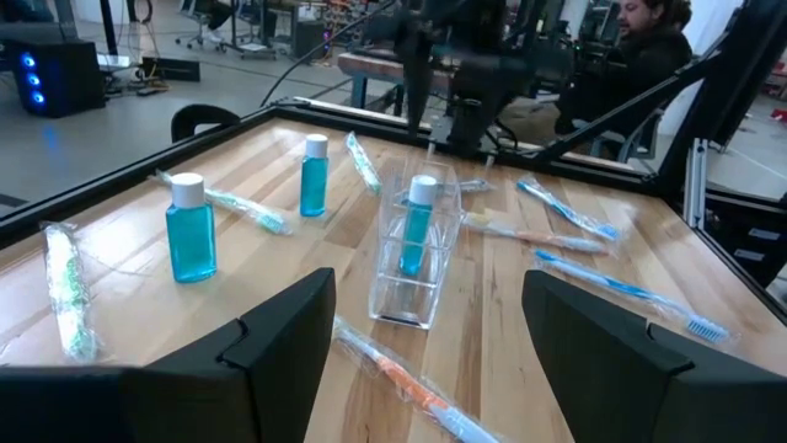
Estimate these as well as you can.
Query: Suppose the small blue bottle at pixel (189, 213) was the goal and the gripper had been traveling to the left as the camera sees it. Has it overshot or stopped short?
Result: stopped short
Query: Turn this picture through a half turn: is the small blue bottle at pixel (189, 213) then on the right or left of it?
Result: right
